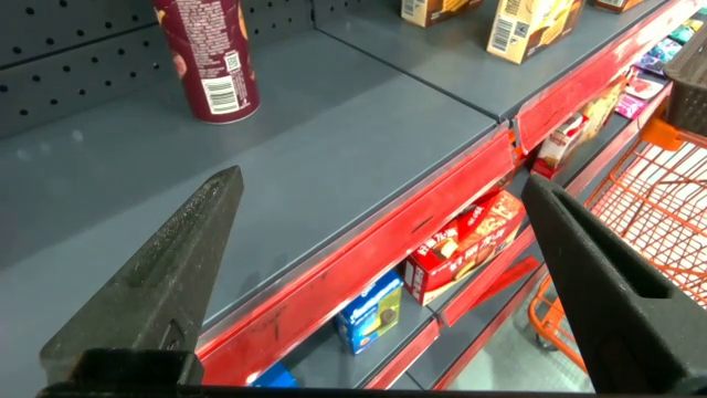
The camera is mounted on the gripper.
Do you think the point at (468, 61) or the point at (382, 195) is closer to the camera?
point at (382, 195)

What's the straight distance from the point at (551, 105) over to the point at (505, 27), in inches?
3.9

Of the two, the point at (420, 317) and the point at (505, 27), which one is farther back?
point at (420, 317)

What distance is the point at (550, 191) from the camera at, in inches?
4.4

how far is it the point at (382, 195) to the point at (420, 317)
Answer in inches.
17.2

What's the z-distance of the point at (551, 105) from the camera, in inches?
14.7

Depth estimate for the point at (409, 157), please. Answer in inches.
12.2

